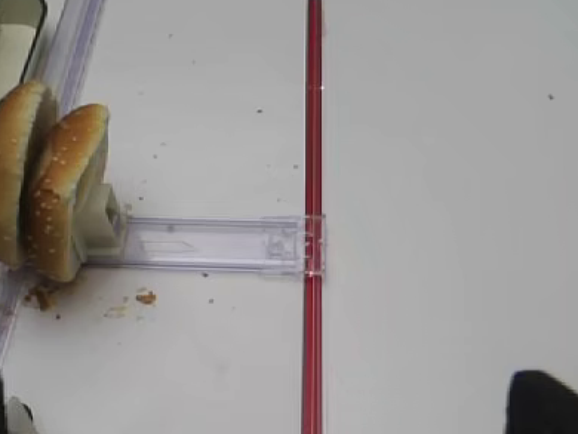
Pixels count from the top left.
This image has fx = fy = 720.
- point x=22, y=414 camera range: 30.8 cm
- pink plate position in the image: Not in the image
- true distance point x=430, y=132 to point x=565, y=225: 9.3 cm
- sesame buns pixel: x=43, y=188
